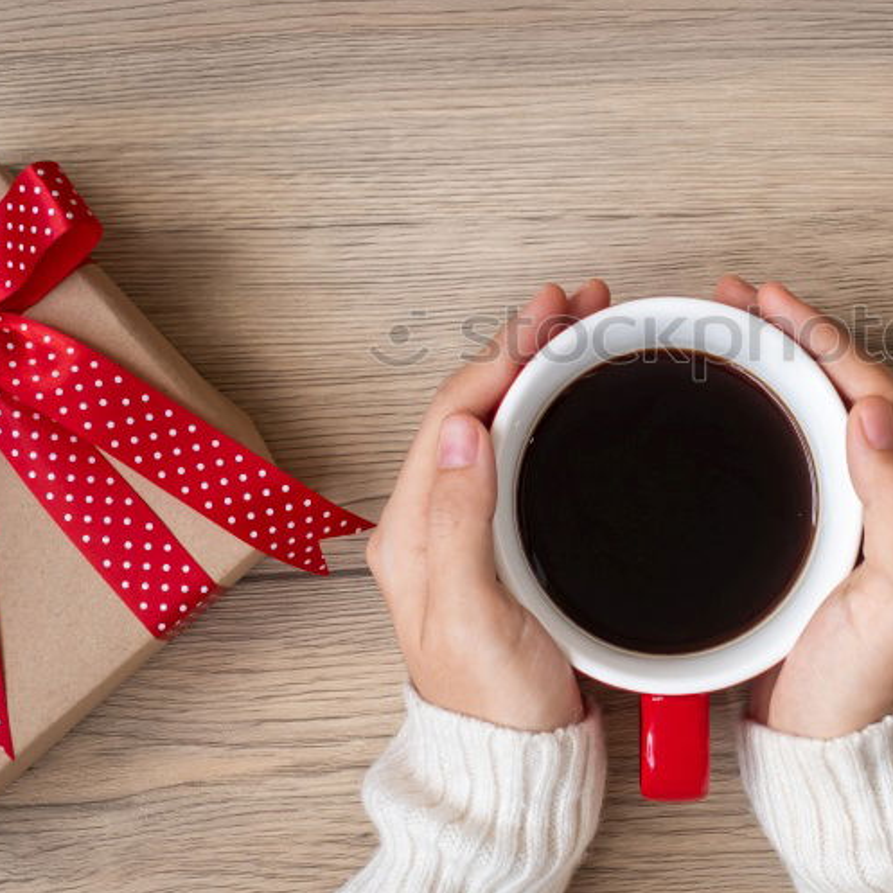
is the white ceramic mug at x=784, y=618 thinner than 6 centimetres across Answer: no
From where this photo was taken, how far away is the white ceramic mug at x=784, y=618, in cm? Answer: 42.7 centimetres
